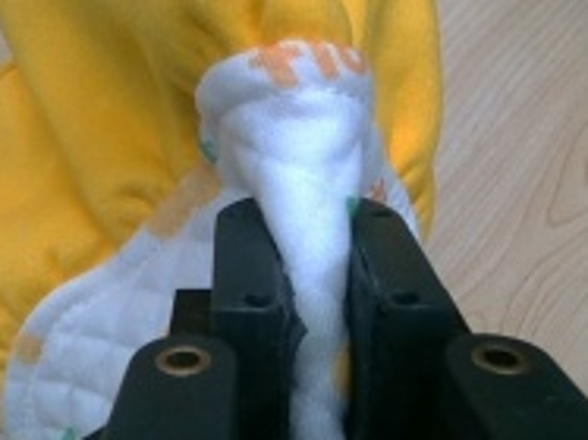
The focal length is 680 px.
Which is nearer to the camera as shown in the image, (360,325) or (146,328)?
(360,325)

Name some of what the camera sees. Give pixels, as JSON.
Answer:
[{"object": "yellow cloth", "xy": [196, 58]}]

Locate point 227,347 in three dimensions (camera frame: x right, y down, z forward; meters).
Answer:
(-0.007, 0.014, 0.073)

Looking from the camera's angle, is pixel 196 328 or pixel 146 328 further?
pixel 146 328

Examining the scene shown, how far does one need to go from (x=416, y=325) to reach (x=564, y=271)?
0.234 meters

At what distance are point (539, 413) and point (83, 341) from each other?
0.097 meters

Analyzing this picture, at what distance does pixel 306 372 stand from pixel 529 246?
22.8cm

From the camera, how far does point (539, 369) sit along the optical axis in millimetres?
72

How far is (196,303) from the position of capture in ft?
0.295

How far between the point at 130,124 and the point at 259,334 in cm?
7.1

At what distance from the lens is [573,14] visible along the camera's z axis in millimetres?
344

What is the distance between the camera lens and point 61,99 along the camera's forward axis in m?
0.141

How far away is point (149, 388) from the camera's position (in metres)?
0.066

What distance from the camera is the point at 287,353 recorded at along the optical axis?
0.082 meters

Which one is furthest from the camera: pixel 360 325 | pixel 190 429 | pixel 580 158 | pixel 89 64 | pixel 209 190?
pixel 580 158

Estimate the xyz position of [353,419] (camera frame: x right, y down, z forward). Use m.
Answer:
(0.007, 0.025, 0.085)

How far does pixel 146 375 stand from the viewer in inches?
2.68

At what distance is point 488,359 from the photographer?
0.075m
